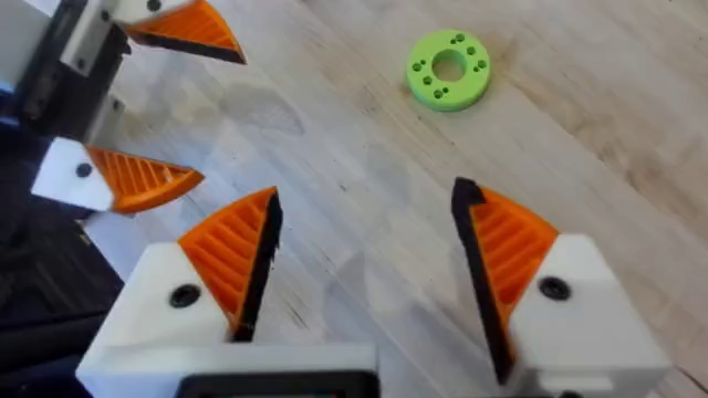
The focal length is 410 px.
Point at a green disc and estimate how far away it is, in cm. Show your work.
Position in the image: (454, 44)
Opposite edges: (407, 70), (489, 70)
Size in pixels = 489 - 407 = 82 px
Real size ≈ 8.6 cm
Distance = focal length * real size / size in pixels = 410 * 8.6 / 82 = 43.0 cm
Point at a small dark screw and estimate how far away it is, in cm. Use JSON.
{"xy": [551, 287], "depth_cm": 12.9}
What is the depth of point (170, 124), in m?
0.464
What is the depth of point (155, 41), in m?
0.303
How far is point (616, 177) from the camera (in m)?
0.414
